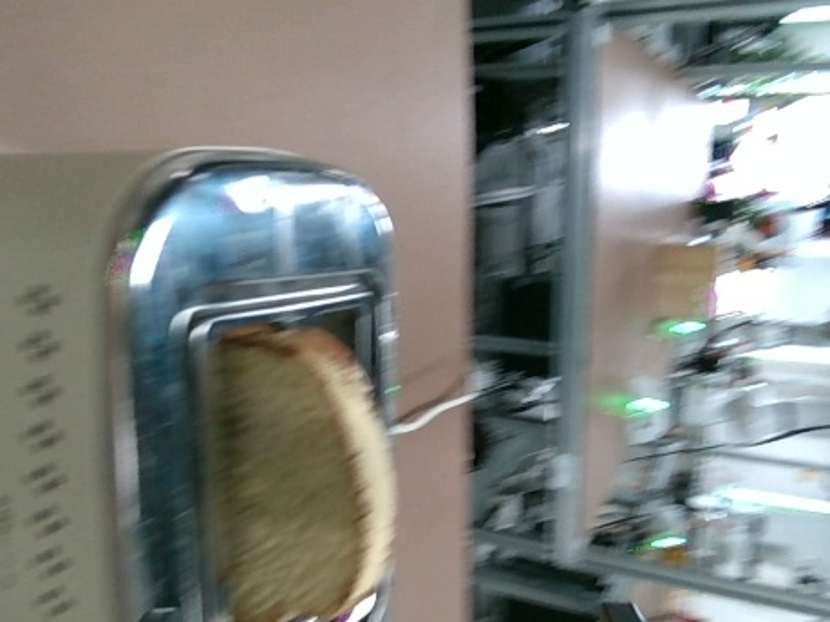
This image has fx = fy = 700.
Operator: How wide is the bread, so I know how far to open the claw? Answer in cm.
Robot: 5.8 centimeters.
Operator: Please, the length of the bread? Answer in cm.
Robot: 9.5 centimeters.
